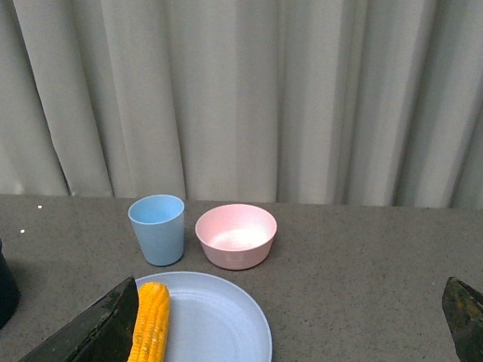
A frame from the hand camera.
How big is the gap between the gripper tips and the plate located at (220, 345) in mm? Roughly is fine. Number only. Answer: 345
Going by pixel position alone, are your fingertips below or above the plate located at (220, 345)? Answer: above
